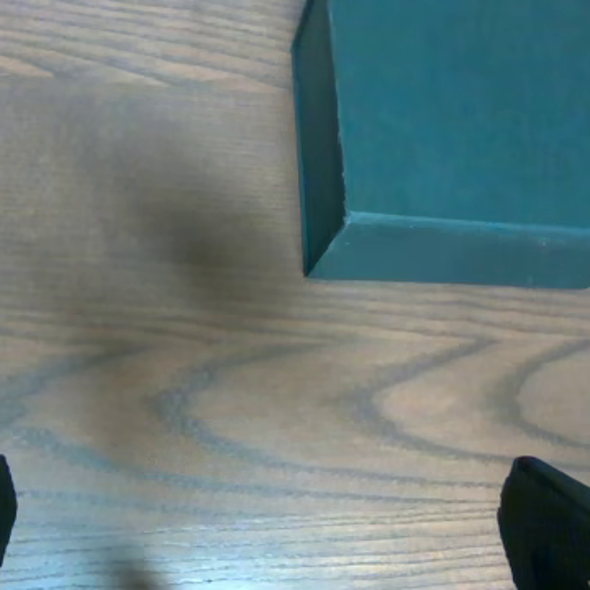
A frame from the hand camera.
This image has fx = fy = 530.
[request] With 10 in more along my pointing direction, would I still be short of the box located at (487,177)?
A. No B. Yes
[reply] A. No
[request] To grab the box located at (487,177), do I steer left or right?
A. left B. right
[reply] B. right
